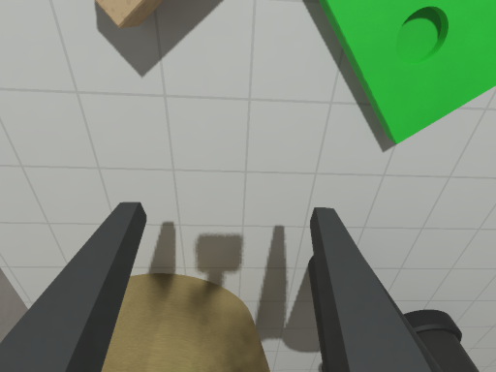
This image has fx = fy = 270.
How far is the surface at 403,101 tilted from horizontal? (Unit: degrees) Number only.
0
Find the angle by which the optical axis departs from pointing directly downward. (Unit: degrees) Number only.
33
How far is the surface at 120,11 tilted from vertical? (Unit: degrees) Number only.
90
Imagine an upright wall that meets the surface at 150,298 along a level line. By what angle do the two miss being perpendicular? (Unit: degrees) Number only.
75
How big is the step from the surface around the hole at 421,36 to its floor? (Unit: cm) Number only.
0.6
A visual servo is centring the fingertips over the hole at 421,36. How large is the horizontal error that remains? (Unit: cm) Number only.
12.5
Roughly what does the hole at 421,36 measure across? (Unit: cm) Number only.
2.7
